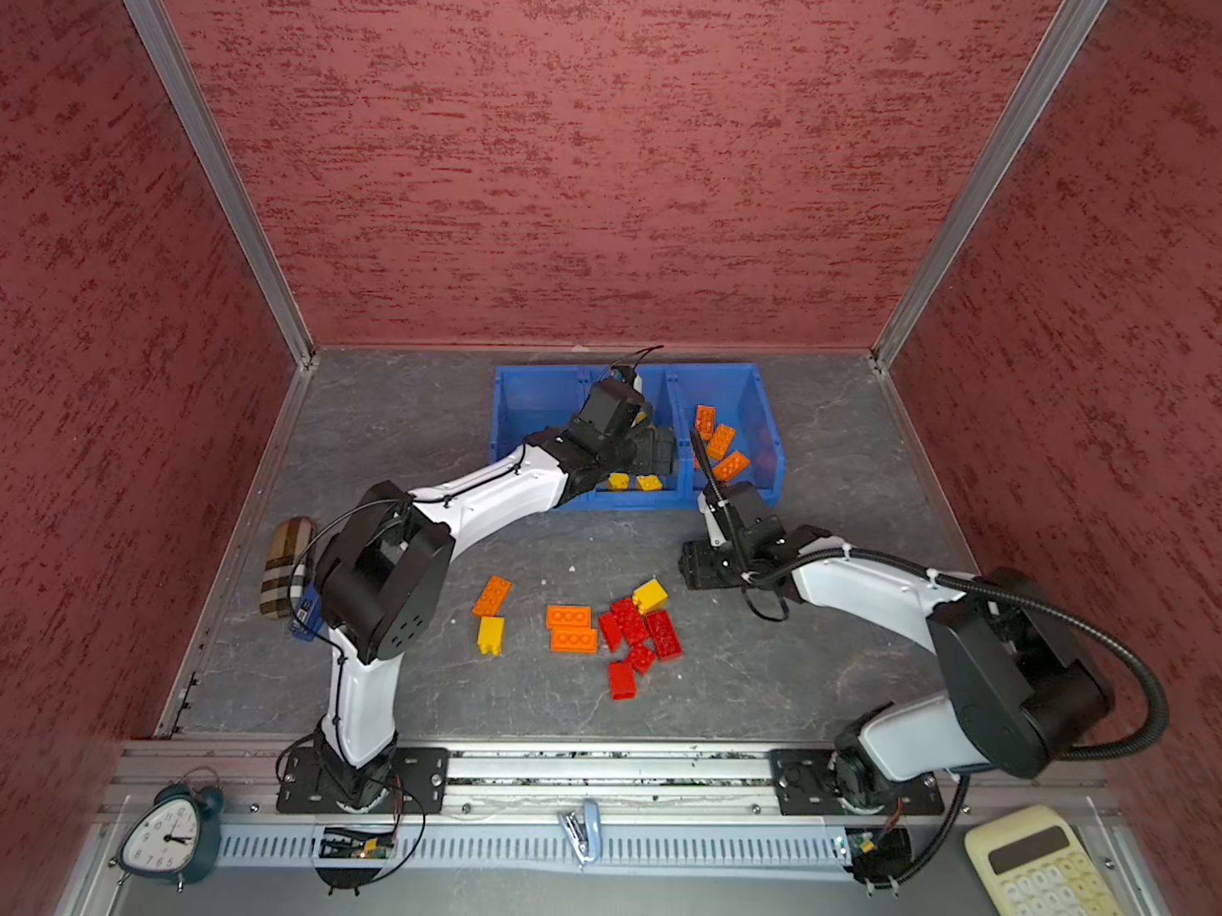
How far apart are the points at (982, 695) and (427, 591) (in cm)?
43.7
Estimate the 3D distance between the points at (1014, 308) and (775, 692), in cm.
67.0
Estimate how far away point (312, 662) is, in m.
0.858
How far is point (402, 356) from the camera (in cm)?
123.6
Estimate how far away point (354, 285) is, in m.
1.152
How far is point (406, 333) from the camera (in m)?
1.248
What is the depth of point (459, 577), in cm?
93.5
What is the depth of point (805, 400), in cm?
117.0
